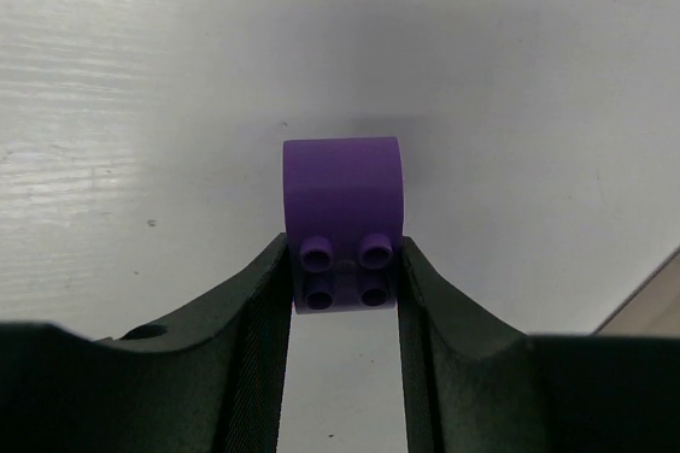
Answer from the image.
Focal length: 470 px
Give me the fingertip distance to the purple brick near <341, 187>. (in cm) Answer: 2.9 cm
